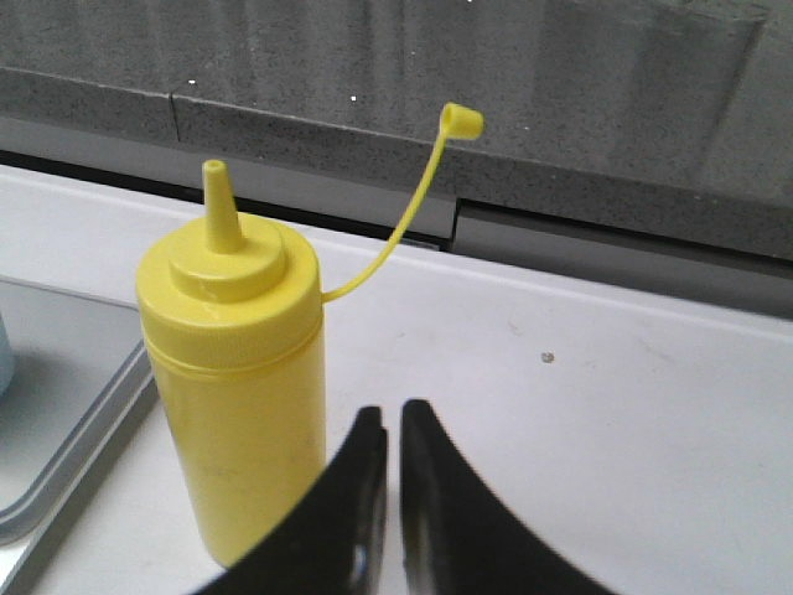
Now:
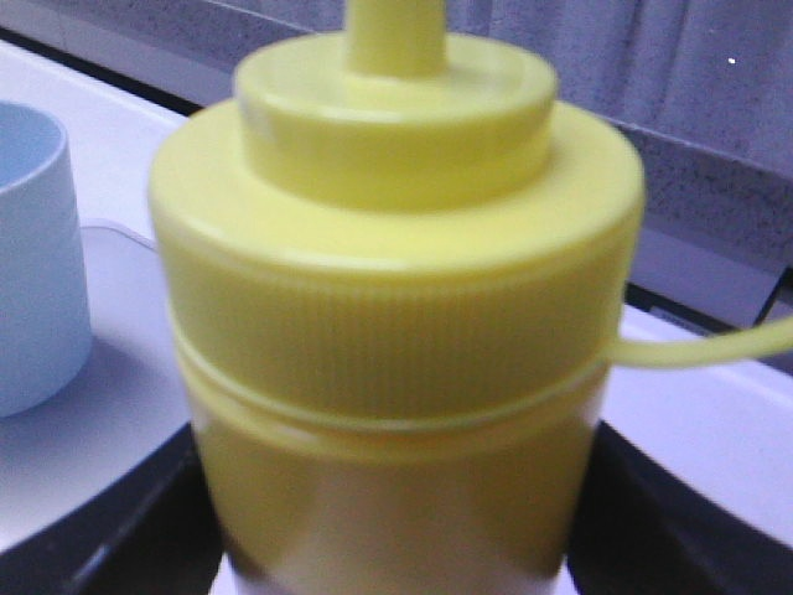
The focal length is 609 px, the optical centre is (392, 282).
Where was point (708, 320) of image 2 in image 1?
[427, 237]
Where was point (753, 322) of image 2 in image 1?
[451, 232]
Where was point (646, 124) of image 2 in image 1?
[351, 124]
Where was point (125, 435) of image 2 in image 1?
[67, 405]
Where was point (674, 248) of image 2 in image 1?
[394, 197]
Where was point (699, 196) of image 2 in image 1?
[394, 164]
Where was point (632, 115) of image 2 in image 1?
[343, 119]
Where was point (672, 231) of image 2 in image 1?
[388, 187]
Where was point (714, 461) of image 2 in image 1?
[433, 321]
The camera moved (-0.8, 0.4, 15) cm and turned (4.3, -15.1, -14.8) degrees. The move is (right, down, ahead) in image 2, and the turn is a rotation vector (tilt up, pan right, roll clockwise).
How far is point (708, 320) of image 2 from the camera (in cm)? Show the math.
In image 1: (427, 237)
Lens distortion: small
With the camera's turn undone = (427, 237) rotated by (-4.3, 15.1, 14.8) degrees = (598, 314)
Parallax in x = 598 - 708 = -110 px
Pixels from centre = 598 - 392 = 206 px
Depth = (focal length * move right - pixels from centre * move ahead) / parallax = (609 * (-0.8) - 206 * 15) / (-110) = (-487.2 - 3090) / (-110) = -3577.2 / (-110) = 32.5 cm
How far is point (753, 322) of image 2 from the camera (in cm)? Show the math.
In image 1: (451, 232)
Lens distortion: small
With the camera's turn undone = (451, 232) rotated by (-4.3, 15.1, 14.8) degrees = (625, 315)
Parallax in x = 625 - 753 = -128 px
Pixels from centre = 625 - 392 = 233 px
Depth = (focal length * move right - pixels from centre * move ahead) / parallax = (609 * (-0.8) - 233 * 15) / (-128) = (-487.2 - 3495) / (-128) = -3982.2 / (-128) = 31.1 cm
